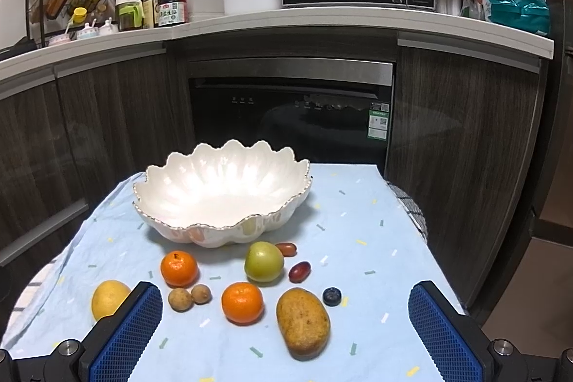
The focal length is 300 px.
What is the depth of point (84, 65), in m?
0.548
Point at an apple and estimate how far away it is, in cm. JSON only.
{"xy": [262, 259], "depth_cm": 33.6}
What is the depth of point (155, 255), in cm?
39.4
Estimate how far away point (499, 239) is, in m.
0.590
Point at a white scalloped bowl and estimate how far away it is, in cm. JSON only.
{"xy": [211, 197], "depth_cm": 52.8}
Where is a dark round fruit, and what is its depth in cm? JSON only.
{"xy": [333, 296], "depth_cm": 31.2}
